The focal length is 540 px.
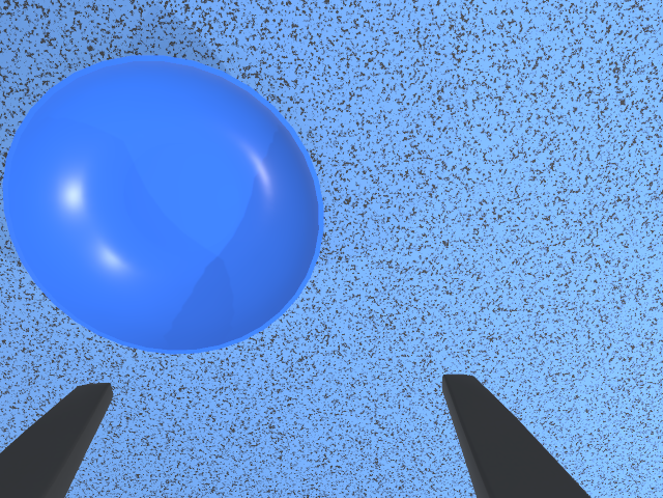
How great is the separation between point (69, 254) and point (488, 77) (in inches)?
11.78

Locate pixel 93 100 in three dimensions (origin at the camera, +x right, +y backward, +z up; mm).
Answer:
(-141, -323, 88)

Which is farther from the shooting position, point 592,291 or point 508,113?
point 592,291

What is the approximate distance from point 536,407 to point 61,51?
44.4 cm

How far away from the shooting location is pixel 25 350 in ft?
1.354

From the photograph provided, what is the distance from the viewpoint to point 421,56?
349 mm

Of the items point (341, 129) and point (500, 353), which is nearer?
point (341, 129)

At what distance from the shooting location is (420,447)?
47.2 cm

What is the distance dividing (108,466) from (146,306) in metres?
0.175

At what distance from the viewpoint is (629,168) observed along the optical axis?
38.6 cm

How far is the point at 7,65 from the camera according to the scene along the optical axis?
33.6cm

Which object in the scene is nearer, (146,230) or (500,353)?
(146,230)

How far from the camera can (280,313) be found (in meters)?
0.359

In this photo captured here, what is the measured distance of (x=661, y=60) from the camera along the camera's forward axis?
0.359m

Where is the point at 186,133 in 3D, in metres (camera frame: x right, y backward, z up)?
(-0.094, -0.354, 0.075)

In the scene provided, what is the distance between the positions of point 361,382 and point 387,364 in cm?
2.7

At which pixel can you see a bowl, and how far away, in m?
(163,204), 0.372 m

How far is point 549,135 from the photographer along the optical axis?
1.225ft
